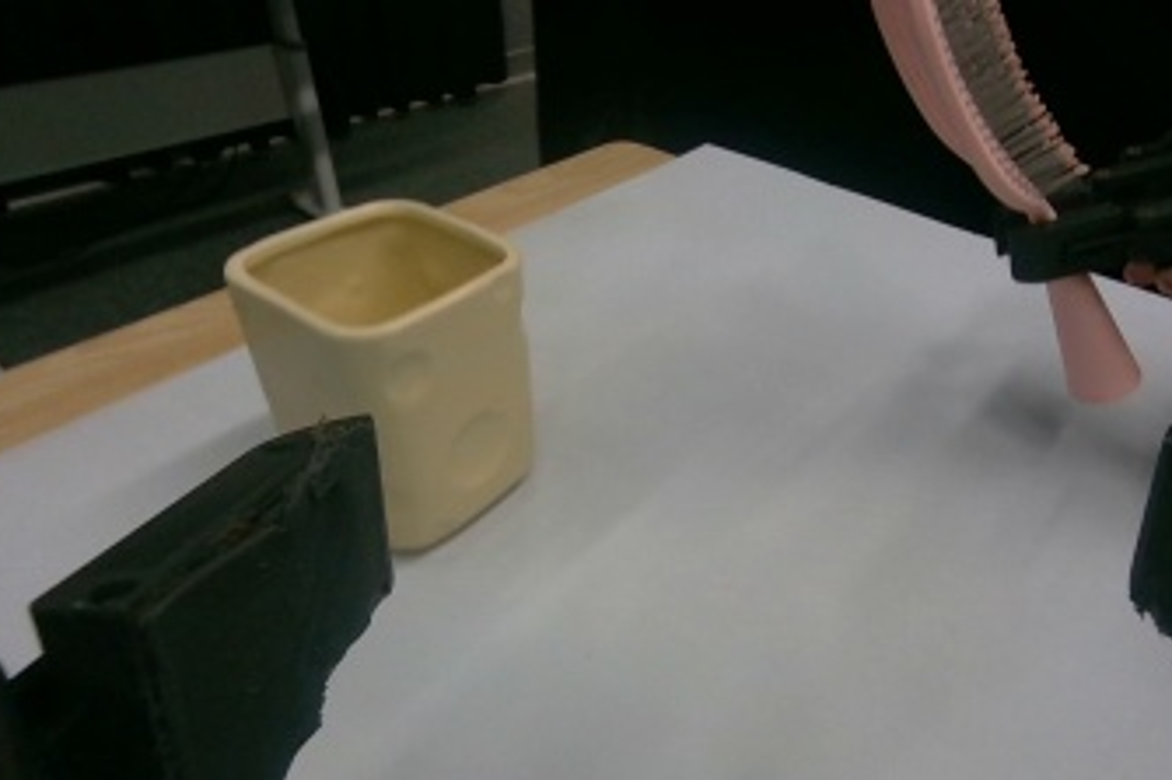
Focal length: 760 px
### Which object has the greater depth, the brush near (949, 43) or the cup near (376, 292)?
cup

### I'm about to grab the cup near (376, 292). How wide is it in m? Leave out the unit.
0.099

